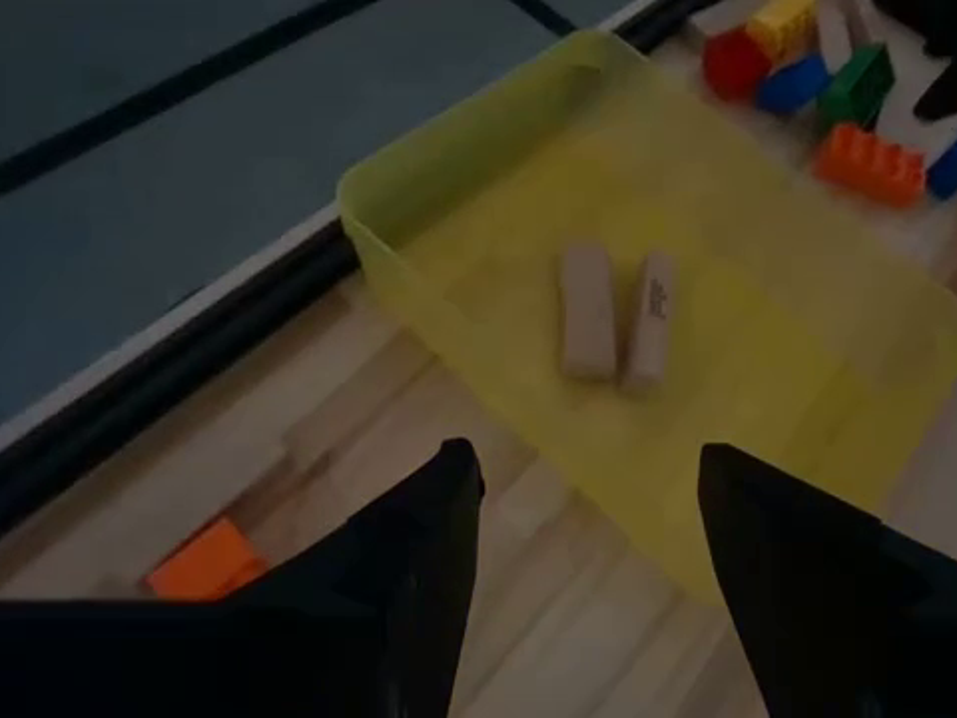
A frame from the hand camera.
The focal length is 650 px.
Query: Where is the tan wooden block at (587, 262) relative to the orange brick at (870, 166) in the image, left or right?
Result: Left.
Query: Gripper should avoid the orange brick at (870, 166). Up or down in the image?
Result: Down.
